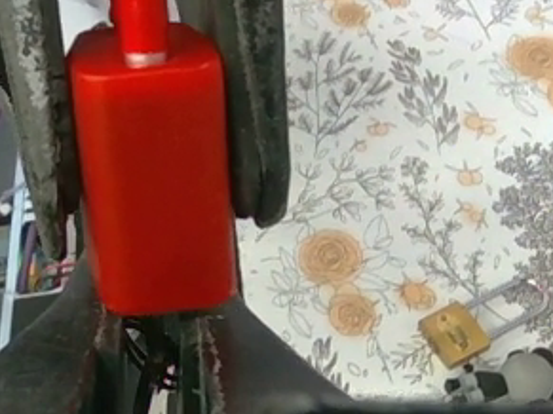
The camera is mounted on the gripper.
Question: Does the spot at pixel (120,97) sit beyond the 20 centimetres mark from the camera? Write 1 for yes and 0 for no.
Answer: 0

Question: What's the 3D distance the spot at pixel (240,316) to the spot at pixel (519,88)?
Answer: Around 51.5 centimetres.

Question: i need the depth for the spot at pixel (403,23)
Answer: The spot at pixel (403,23) sits about 63.1 centimetres away.

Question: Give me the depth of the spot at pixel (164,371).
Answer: Roughly 10.7 centimetres from the viewpoint.

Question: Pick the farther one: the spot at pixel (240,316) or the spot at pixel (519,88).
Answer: I think the spot at pixel (519,88).

